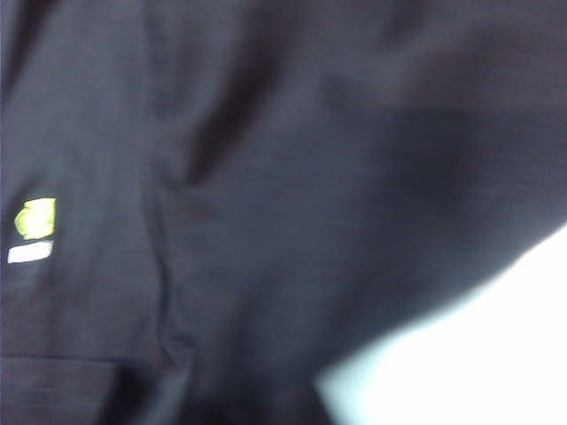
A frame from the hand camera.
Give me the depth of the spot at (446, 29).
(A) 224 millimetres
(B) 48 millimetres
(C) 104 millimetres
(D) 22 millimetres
C
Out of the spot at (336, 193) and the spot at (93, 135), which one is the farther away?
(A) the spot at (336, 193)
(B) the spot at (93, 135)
B
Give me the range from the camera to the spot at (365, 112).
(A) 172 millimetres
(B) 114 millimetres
B
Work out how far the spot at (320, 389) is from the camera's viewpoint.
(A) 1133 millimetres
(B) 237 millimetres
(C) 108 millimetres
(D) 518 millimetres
C
